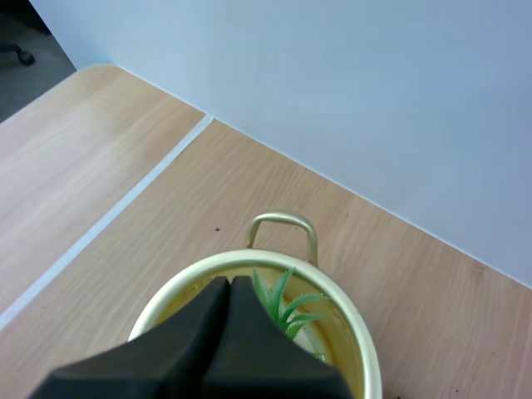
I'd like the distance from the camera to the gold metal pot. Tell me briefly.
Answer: It's 0.225 meters away.
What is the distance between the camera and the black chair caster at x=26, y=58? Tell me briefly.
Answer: Looks like 1.572 meters.
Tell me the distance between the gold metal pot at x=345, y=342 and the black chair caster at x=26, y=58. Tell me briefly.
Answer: 2.009 meters or so.
